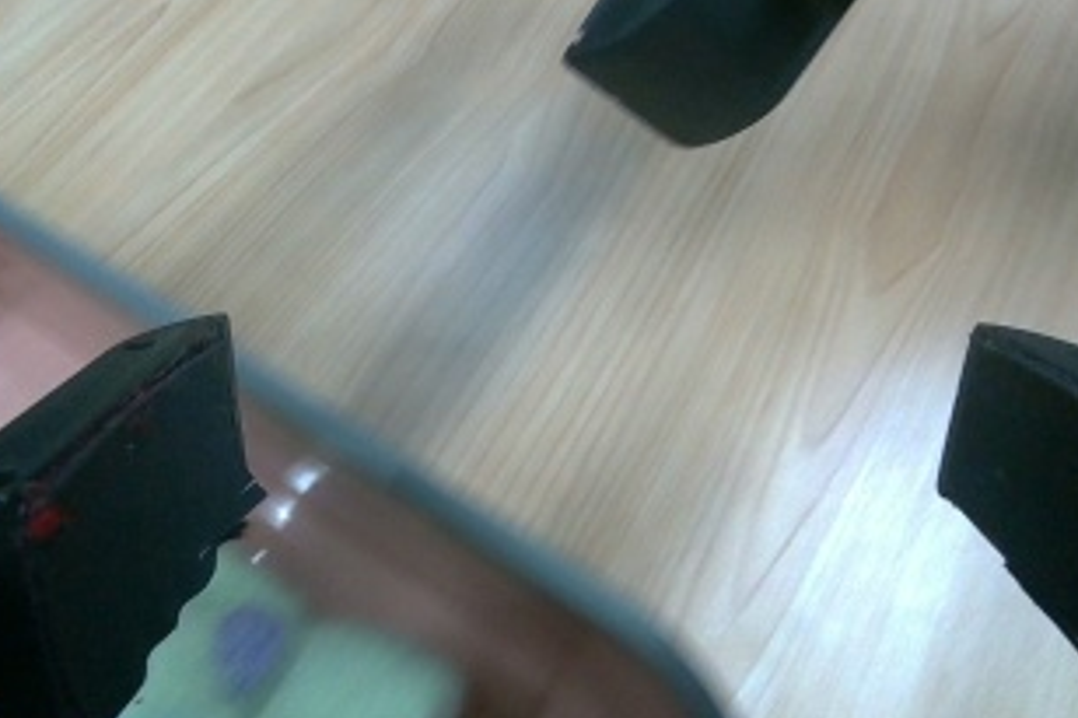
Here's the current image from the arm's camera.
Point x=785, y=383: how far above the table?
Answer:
Around 0.0 inches.
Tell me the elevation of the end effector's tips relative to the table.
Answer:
Around 4.0 inches.
